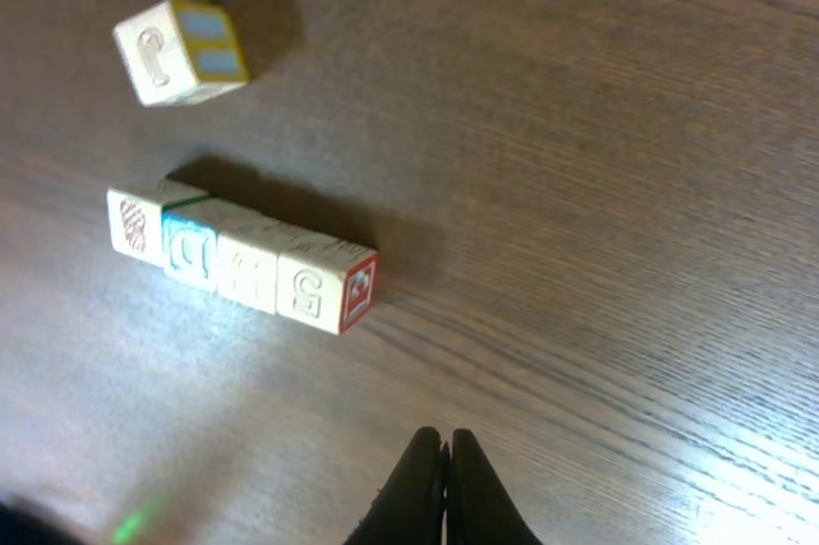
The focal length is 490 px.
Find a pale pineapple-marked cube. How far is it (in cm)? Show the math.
Location: (137, 204)
Edges: (135, 257), (163, 180)
Size in the image = sqrt((163 - 135)^2 + (257 - 180)^2) = 82 px
Real size ≈ 3.9 cm
Depth = focal length * real size / size in the image = 490 * 3.9 / 82 = 23.3 cm
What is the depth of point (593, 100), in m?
0.17
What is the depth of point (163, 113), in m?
0.23
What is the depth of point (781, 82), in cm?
14.9
